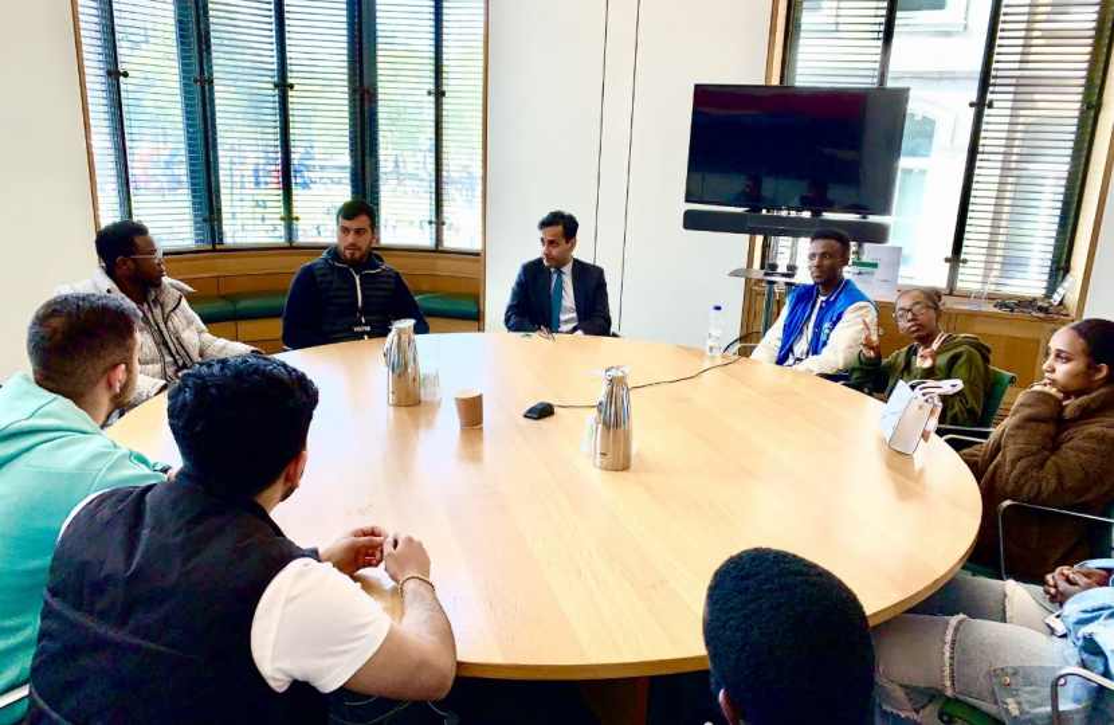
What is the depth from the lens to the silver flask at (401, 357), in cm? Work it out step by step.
Opposite edges: (398, 320), (405, 406)
Physical span across the view ≈ 26.8 cm
Span in the image = √((405 - 398)² + (406 - 320)²) = 86 px
Focal length ≈ 760 px
Distance from the camera = focal length · physical span / span in the image = 760 · 26.8 / 86 = 236.8 cm
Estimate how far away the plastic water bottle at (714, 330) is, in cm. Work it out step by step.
Opposite edges: (716, 304), (712, 357)
Physical span across the view ≈ 21.5 cm
Span in the image = √((716 - 712)² + (357 - 304)²) = 53 px
Distance from the camera = focal length · physical span / span in the image = 760 · 21.5 / 53 = 308.3 cm
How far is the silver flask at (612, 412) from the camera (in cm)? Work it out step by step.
Opposite edges: (613, 366), (612, 471)
Physical span across the view ≈ 26.7 cm
Span in the image = √((613 - 612)² + (471 - 366)²) = 105 px
Distance from the camera = focal length · physical span / span in the image = 760 · 26.7 / 105 = 193.3 cm
